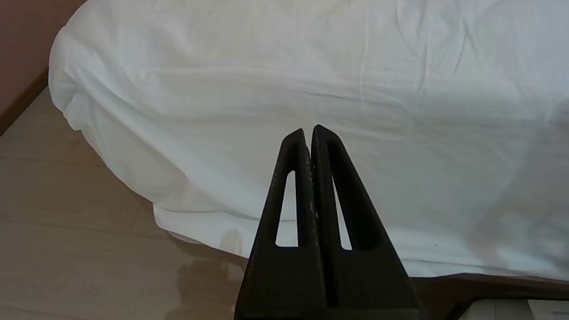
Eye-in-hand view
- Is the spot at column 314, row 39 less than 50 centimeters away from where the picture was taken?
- yes
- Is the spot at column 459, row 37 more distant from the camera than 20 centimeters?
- yes
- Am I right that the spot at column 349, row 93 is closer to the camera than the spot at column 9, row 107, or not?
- yes
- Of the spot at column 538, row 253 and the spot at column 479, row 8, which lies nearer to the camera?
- the spot at column 479, row 8
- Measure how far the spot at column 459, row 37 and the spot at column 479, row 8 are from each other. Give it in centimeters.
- approx. 4.1 centimeters
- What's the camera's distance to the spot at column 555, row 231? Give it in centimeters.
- approx. 39.9 centimeters
